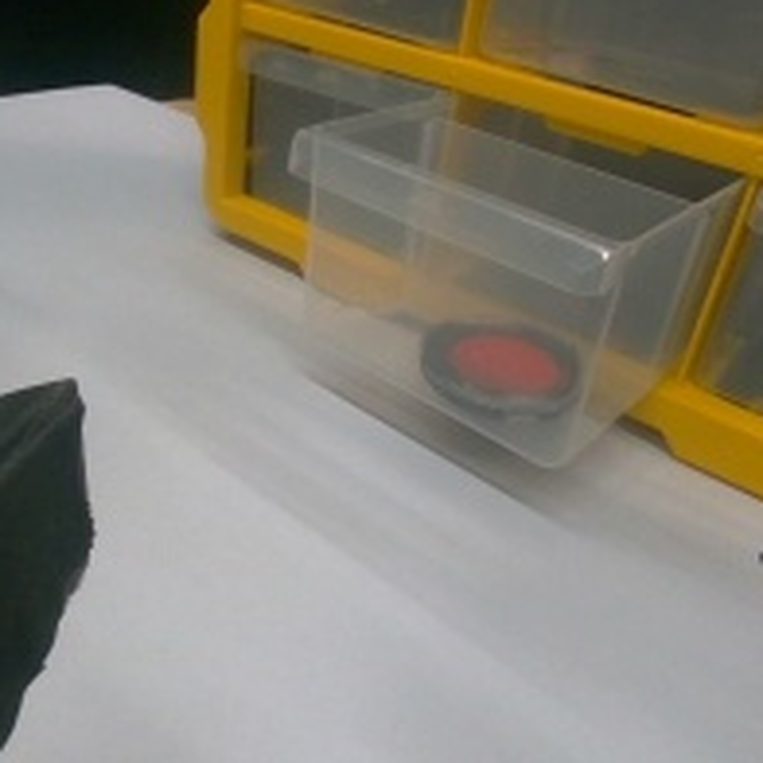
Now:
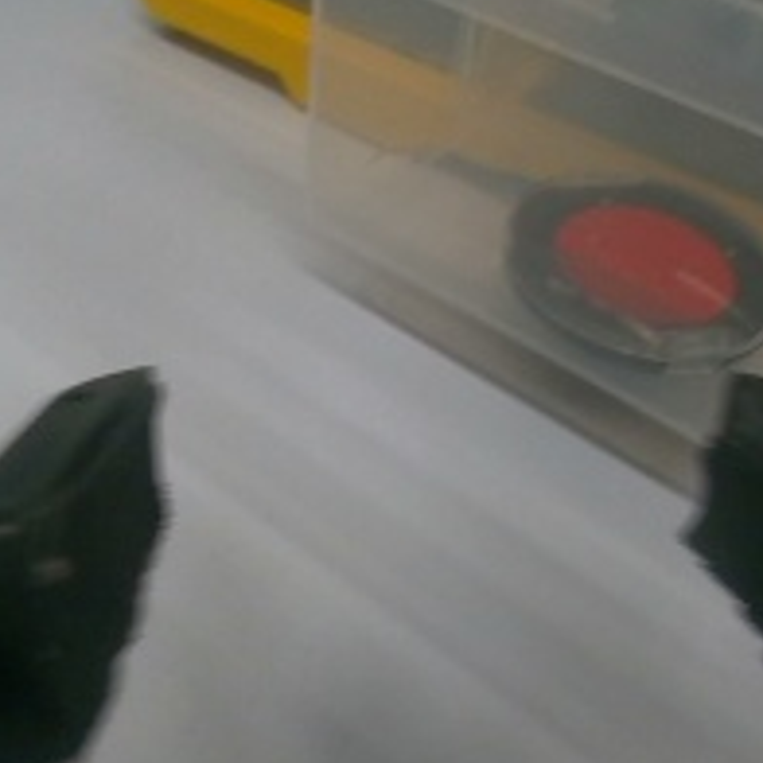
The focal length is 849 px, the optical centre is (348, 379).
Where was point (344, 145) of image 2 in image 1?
[329, 291]
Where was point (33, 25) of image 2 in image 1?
[136, 227]
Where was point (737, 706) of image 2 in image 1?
[543, 610]
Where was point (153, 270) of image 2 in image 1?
[208, 370]
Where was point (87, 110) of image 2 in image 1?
[170, 279]
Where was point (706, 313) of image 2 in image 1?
[523, 380]
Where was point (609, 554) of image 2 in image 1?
[478, 534]
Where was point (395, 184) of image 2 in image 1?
[357, 313]
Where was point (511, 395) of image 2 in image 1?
[431, 452]
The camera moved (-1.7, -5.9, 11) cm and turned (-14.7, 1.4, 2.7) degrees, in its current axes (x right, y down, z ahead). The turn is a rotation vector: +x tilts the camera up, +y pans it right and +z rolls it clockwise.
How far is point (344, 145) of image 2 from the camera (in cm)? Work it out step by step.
Same point in image 1: (329, 291)
Lens distortion: small
With the camera's turn undone = (329, 291) rotated by (14.7, -1.4, -2.7) degrees = (297, 61)
Shift in y = 61 - 145 = -84 px
Pixels from centre = 61 - 379 = -318 px
Depth = (focal length * move down - pixels from centre * move ahead) / shift = (849 * (-5.9) - (-318) * 11) / (-84) = (-5009.1 - (-3498)) / (-84) = -1511.1 / (-84) = 18.0 cm
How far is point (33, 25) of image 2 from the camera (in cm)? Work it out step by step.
Same point in image 1: (136, 227)
Lens distortion: small
With the camera's turn undone = (136, 227) rotated by (14.7, -1.4, -2.7) degrees = (82, -4)
Shift in x = 82 - 33 = 49 px
Pixels from centre = 82 - 348 = -266 px
Depth = (focal length * move right - pixels from centre * move ahead) / shift = (849 * (-1.7) - (-266) * 11) / 49 = (-1443.3 - (-2926)) / 49 = 1482.7 / 49 = 30.3 cm
